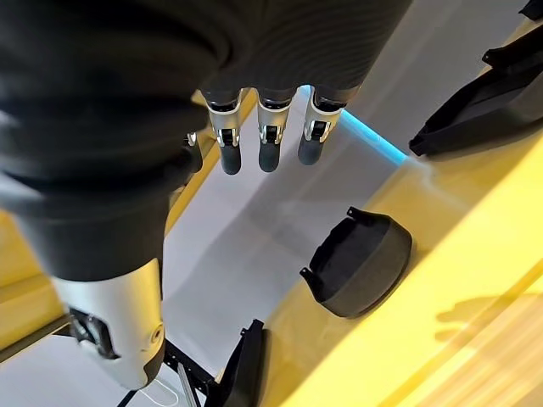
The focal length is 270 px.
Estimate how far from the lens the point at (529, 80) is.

27.6 centimeters.

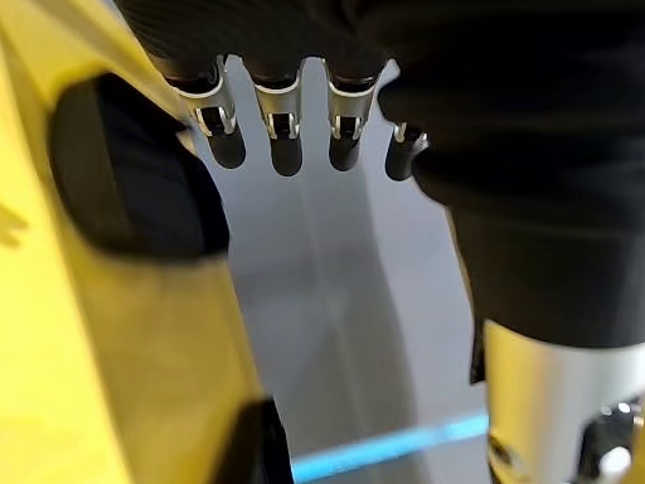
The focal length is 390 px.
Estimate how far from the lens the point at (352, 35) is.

6.9 centimeters.

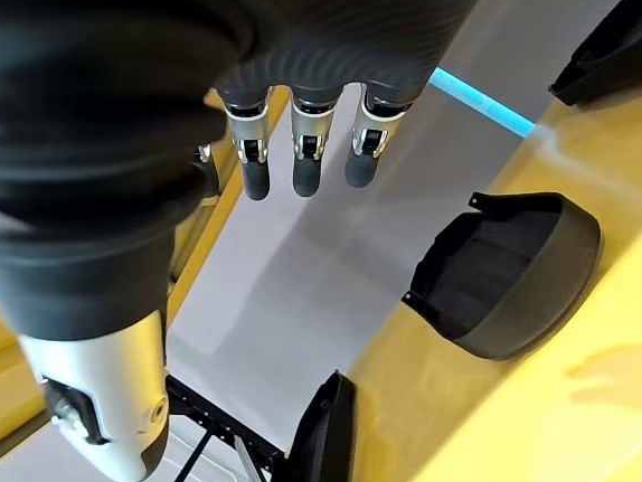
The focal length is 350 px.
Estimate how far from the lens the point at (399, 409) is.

35.6 centimeters.

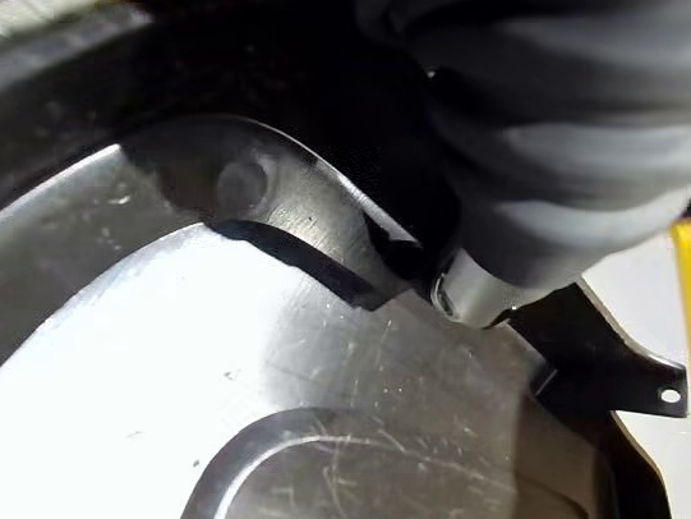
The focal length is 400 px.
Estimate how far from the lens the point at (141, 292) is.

8.8 centimeters.

